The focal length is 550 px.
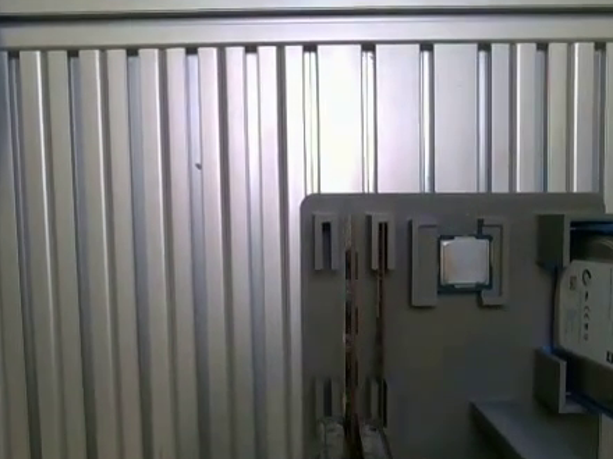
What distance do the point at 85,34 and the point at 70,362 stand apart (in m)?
0.223

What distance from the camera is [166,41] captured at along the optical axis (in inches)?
14.74

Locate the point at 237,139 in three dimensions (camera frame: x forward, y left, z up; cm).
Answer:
(37.7, 4.6, 6.0)

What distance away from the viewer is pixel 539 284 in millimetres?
369

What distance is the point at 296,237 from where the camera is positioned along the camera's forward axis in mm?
376

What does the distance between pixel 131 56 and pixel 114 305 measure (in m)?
0.170

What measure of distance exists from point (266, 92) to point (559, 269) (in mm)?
227

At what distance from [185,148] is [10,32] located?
0.139 m

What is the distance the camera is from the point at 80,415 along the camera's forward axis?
37.6 cm

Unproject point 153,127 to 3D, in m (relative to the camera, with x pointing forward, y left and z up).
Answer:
(0.376, 0.103, 0.069)

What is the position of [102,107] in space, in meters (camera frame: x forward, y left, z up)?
(0.377, 0.138, 0.082)

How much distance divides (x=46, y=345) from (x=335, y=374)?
0.656ft

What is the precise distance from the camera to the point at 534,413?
1.217ft

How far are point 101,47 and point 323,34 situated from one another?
0.150 metres

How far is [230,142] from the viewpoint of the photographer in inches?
14.83

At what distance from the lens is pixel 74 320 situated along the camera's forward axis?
37.7 cm

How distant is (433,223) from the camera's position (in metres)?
0.360

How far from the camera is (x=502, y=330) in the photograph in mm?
370
